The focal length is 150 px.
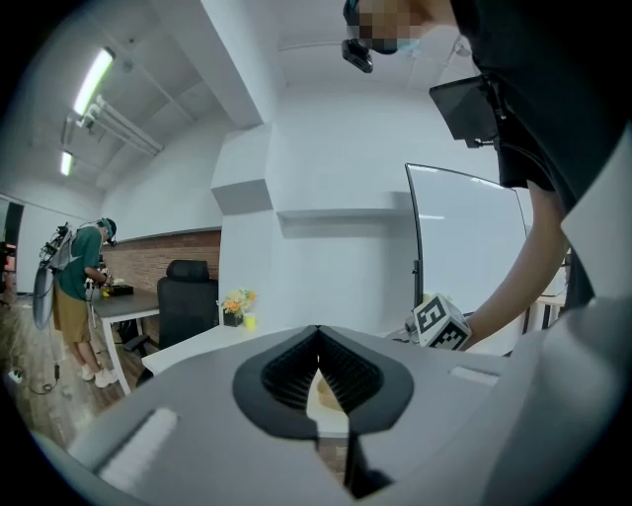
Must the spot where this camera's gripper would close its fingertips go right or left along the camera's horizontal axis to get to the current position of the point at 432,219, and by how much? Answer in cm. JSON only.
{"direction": "right", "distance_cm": 63.5}

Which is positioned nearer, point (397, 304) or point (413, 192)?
point (413, 192)

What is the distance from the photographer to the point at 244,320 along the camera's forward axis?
78.2 cm

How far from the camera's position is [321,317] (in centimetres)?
98.2

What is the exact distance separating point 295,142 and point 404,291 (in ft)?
4.481

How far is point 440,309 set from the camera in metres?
0.183

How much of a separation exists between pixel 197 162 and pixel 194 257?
97.5 centimetres

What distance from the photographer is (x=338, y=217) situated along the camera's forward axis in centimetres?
104.2

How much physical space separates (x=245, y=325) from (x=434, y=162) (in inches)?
68.70

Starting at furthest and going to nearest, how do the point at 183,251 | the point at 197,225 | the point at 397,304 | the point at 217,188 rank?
the point at 183,251 → the point at 197,225 → the point at 397,304 → the point at 217,188

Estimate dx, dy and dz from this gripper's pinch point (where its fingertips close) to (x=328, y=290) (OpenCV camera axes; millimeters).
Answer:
(87, 203, 887)

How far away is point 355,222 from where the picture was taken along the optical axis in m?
1.023

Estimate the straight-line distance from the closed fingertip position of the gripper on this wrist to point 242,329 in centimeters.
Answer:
82.6

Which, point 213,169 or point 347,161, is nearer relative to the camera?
point 347,161

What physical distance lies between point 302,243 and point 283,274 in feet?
0.833

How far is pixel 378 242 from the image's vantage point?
98.9cm

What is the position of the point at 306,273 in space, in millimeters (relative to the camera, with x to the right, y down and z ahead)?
(-55, 144, 1028)

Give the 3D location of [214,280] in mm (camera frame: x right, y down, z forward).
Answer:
(-796, 221, 1056)

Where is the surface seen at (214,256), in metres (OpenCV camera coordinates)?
(-0.862, 0.034, 1.154)

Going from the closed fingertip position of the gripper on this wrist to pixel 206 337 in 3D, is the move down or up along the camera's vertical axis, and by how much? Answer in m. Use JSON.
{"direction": "down", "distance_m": 0.358}

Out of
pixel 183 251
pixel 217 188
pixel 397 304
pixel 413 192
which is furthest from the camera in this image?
pixel 183 251

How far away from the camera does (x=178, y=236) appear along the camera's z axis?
1240mm

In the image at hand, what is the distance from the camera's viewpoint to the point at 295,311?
39.68 inches

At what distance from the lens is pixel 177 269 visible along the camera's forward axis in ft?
2.986

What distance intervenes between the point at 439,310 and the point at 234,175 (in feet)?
3.623

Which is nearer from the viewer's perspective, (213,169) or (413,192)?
(413,192)

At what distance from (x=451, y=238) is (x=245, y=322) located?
4.153 feet
